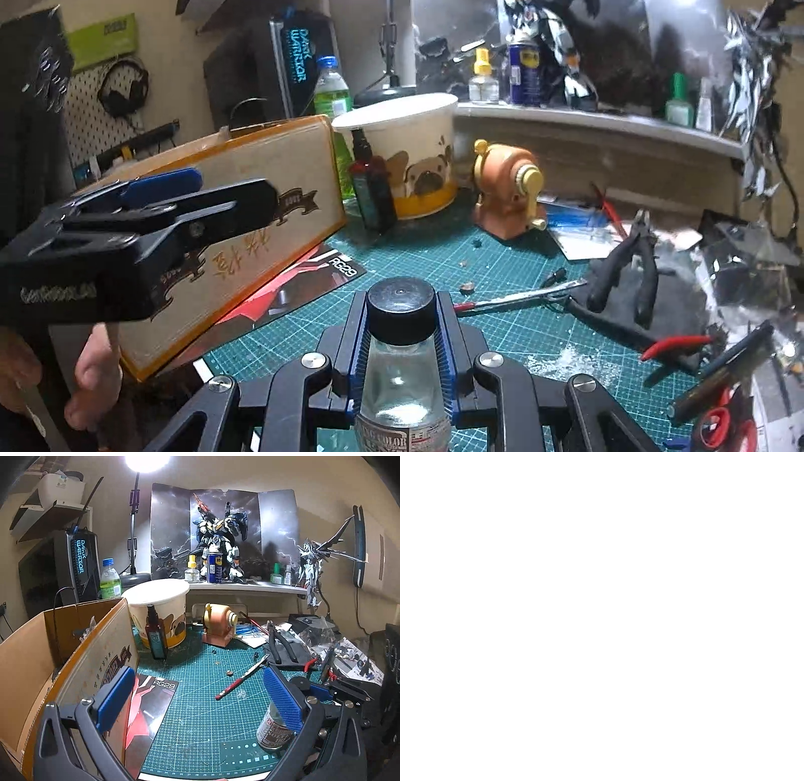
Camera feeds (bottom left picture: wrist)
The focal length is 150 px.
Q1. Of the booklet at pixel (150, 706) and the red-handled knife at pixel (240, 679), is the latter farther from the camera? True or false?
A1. true

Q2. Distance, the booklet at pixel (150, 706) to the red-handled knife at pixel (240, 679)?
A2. 175 mm

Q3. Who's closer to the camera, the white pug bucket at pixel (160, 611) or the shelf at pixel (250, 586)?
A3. the white pug bucket

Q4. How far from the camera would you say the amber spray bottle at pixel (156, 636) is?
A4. 311 mm

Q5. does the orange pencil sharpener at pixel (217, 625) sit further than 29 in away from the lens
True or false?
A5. false

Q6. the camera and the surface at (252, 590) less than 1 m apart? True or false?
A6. true

